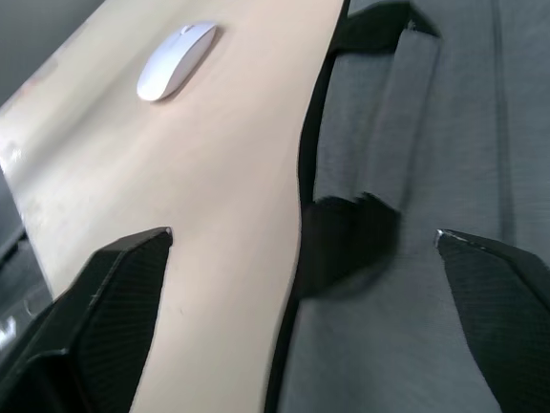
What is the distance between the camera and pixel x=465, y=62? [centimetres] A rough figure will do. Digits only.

20

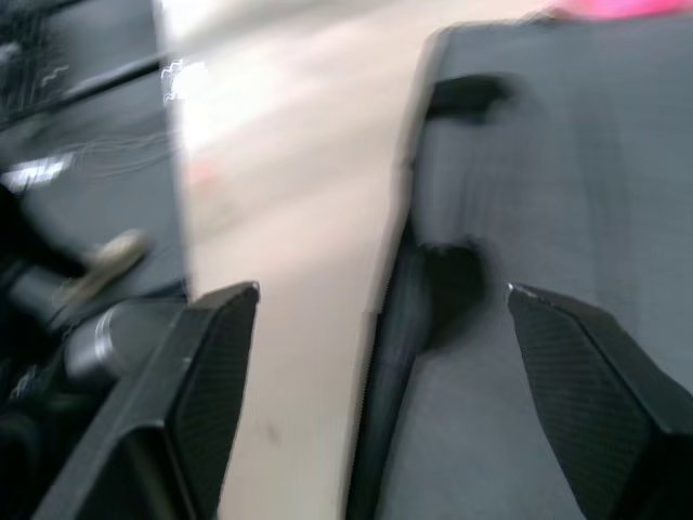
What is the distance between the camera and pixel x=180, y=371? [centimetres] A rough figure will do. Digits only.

6

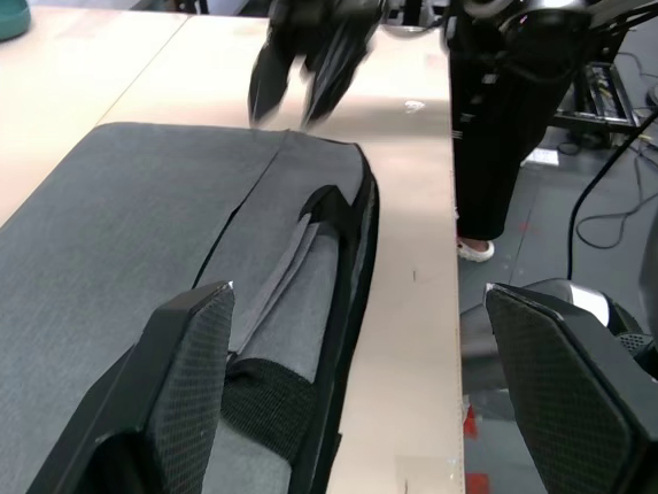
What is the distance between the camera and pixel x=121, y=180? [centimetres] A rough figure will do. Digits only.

37

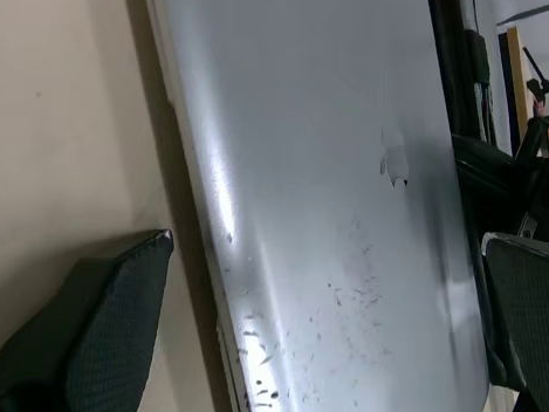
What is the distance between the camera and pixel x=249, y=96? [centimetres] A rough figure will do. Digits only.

10

